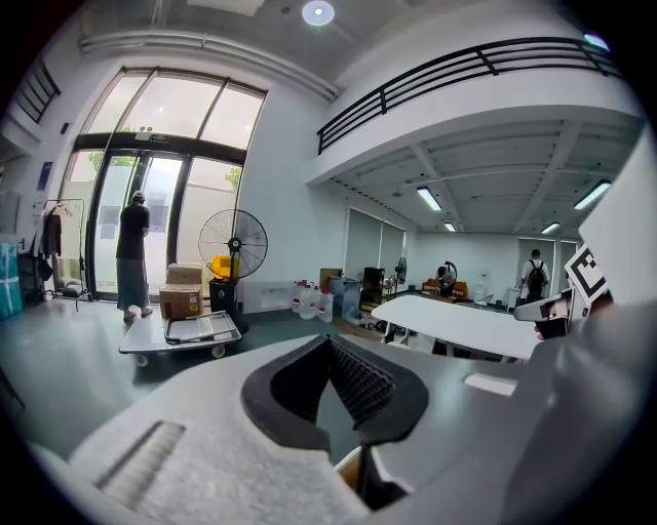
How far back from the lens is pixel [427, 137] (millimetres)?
1239

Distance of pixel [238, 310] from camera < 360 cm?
Yes

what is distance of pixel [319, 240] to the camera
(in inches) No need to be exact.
127

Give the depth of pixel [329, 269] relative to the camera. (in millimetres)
3448

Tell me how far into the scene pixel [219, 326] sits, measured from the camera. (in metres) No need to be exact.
1.33

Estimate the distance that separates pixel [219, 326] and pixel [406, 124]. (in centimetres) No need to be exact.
293

